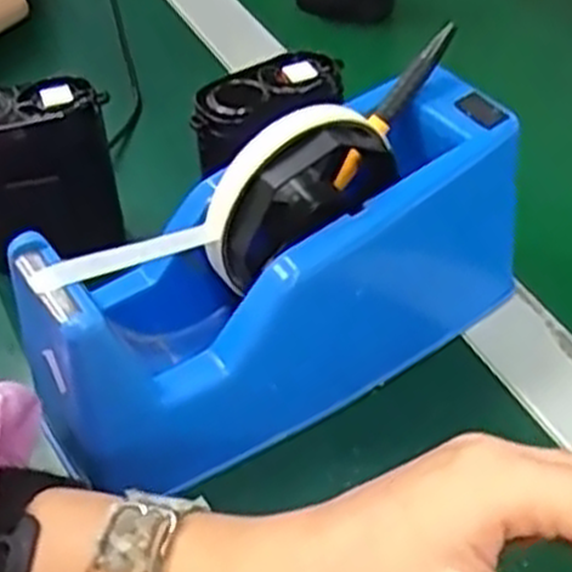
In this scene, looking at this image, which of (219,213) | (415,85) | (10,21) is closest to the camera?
(219,213)

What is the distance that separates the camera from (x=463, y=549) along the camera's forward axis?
0.759 ft

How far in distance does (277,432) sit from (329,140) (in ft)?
0.373

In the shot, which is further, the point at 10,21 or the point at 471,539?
the point at 10,21

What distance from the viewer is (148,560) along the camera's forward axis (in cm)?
24.7

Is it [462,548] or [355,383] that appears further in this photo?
[355,383]

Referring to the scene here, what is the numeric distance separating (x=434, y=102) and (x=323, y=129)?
0.202 ft

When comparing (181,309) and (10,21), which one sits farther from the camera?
(10,21)

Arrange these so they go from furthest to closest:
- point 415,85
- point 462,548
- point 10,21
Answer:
point 10,21
point 415,85
point 462,548

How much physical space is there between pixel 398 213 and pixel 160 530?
0.479 feet

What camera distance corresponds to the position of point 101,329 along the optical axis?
0.289 meters

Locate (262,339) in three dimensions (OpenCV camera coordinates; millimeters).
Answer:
(-8, 19, 327)

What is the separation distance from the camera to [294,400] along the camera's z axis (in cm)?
35.3

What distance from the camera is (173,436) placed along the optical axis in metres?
0.329

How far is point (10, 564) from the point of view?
25.7 cm

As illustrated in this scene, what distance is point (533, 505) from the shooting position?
0.229m

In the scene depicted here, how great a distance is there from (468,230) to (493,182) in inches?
0.82

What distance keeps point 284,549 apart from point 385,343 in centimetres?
13.4

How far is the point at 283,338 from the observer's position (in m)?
0.330

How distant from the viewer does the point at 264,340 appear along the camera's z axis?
0.327 meters

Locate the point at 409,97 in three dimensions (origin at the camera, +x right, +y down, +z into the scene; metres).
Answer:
(0.049, -0.075, 0.369)

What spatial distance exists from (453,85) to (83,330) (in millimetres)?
181

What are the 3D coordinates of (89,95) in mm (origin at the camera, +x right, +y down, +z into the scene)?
(-85, -82, 395)
